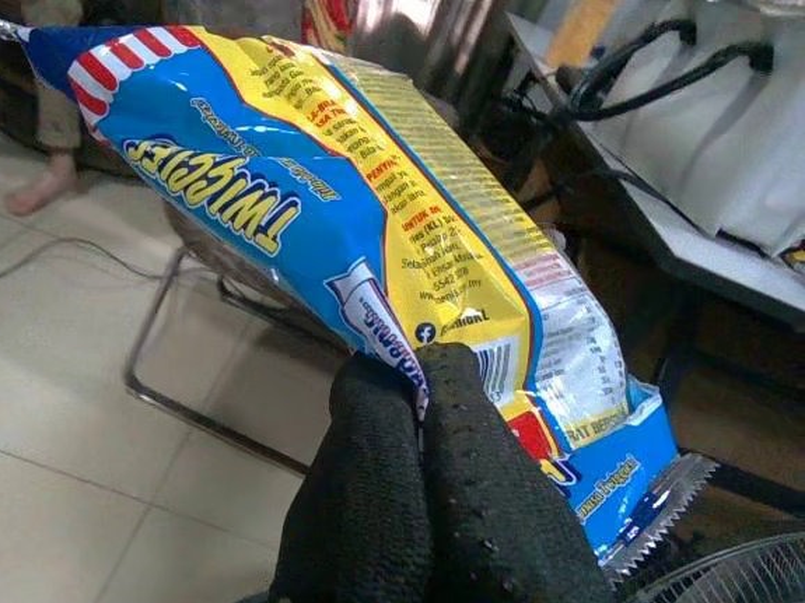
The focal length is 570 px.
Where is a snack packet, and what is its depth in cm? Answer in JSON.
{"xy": [329, 182], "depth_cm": 10.4}
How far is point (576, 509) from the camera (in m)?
0.112
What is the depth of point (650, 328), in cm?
54.7
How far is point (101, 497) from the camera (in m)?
0.855
